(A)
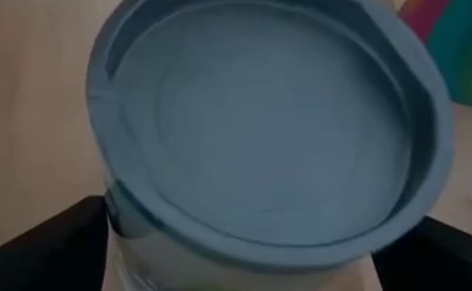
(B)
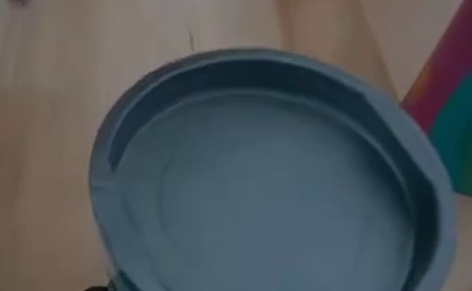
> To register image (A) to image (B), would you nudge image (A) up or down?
down
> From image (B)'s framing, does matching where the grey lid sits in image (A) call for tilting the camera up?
no
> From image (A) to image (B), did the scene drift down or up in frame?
down
